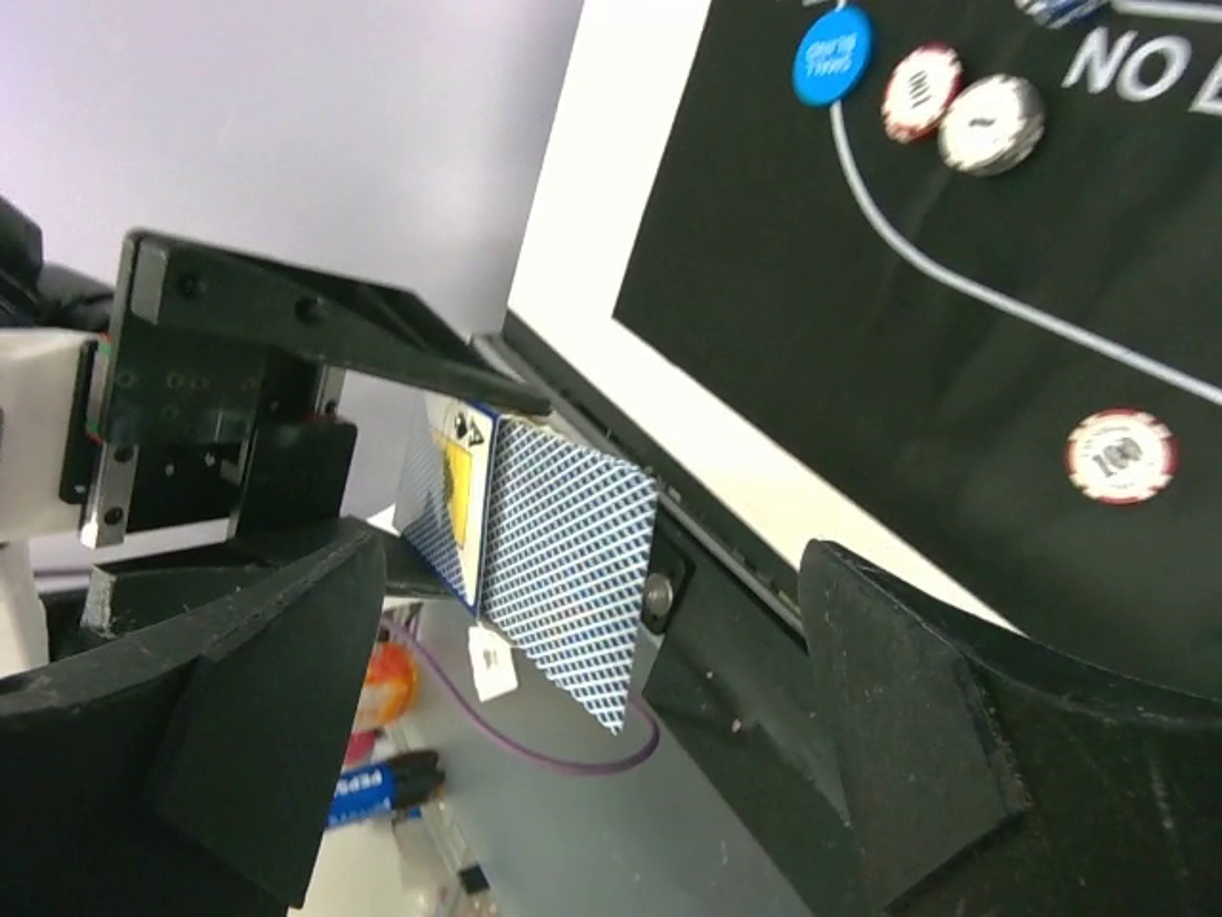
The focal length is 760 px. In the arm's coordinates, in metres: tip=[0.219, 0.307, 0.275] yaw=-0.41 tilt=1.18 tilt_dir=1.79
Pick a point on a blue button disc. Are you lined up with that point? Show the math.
Blue button disc: pixel (833, 52)
Spot straight below the gripper: (1135, 497)
Offset right in the picture ≈ -0.150 m
Offset up in the picture ≈ 0.242 m
Picture right, in the arm's axes = (cos(yaw), sin(yaw)) = (cos(-0.41), sin(-0.41)) = (0.917, -0.399)
Picture up, in the arm's axes = (-sin(yaw), cos(yaw)) = (0.399, 0.917)
Move = offset right * picture right + offset up * picture up = -0.150 * (0.917, -0.399) + 0.242 * (0.399, 0.917) = (-0.041, 0.282) m
Target = tip + move = (0.219, 0.307) + (-0.041, 0.282) = (0.178, 0.589) m
Length of the move = sqrt((-0.041)^2 + 0.282^2) = 0.285 m
Lined up (within 0.02 m)? 0.285 >= 0.02, so no
